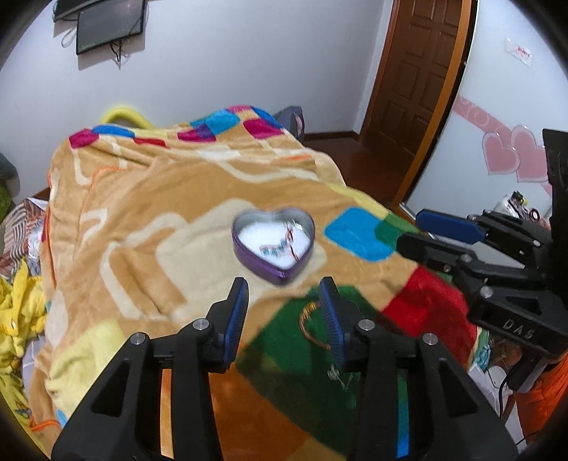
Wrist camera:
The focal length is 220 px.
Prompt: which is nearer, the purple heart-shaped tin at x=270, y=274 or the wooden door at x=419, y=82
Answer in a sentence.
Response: I'd say the purple heart-shaped tin.

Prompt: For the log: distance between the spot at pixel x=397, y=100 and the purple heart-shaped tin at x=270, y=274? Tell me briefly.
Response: roughly 196.6 cm

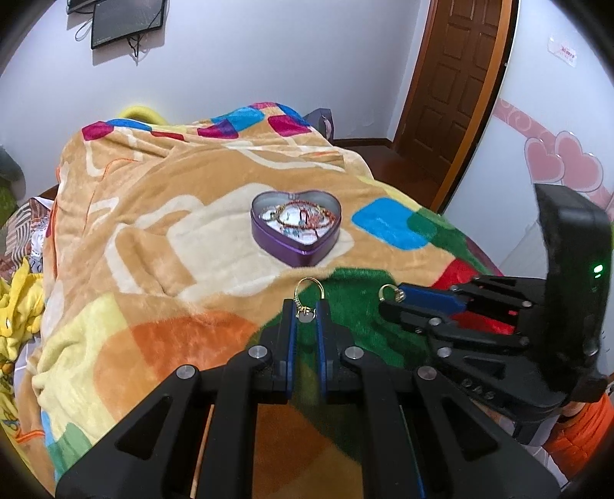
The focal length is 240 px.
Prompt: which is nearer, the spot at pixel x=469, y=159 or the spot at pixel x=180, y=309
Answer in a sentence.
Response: I'd say the spot at pixel x=180, y=309.

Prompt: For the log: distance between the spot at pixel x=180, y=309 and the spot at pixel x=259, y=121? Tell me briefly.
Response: roughly 63.5 cm

